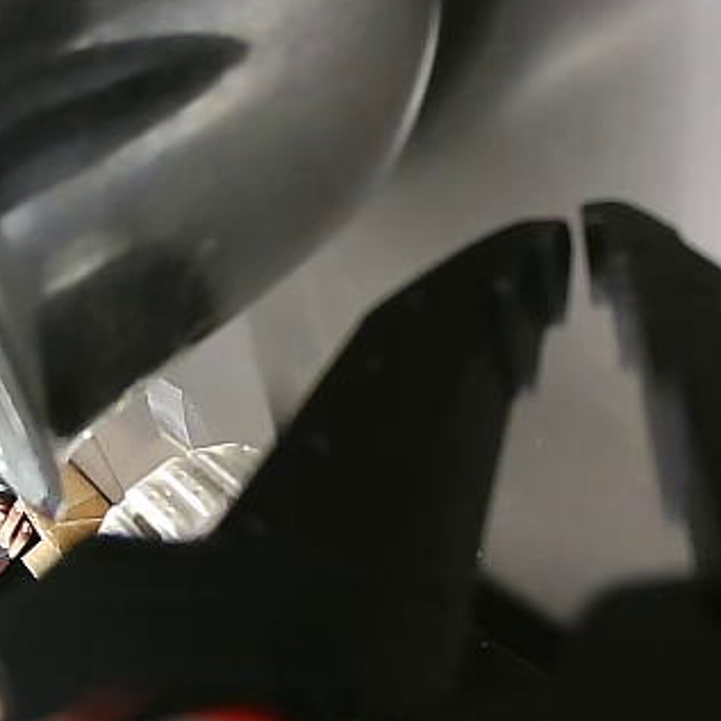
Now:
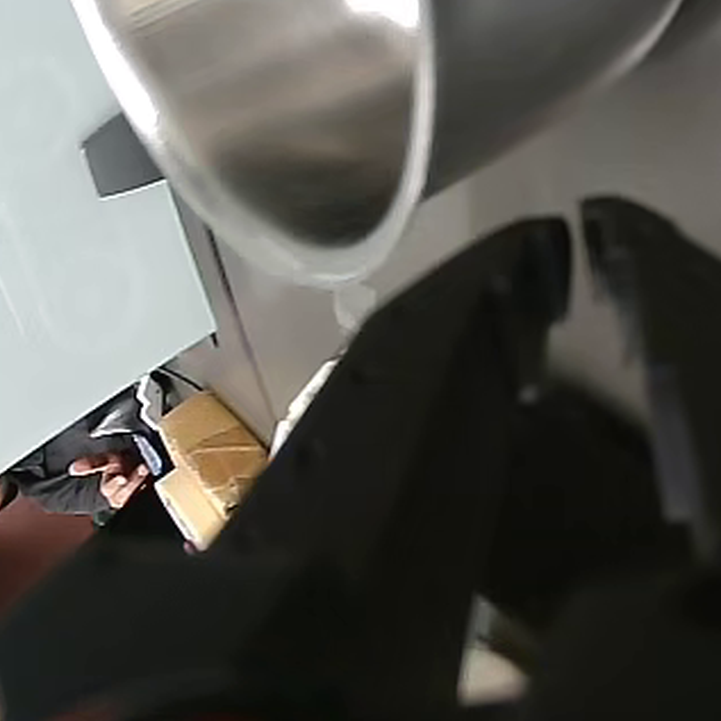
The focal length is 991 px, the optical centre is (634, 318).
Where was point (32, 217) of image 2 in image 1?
out of view
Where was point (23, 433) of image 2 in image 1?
out of view
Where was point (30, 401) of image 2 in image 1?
out of view
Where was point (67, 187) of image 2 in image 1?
out of view
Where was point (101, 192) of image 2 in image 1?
out of view
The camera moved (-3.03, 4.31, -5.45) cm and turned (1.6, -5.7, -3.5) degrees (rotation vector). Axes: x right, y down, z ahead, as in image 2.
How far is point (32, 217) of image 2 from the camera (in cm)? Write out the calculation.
In image 1: out of view, so can't triangulate
Depth ≈ 47.1 cm
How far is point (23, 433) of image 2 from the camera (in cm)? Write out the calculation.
In image 1: out of view, so can't triangulate
Depth ≈ 50.8 cm
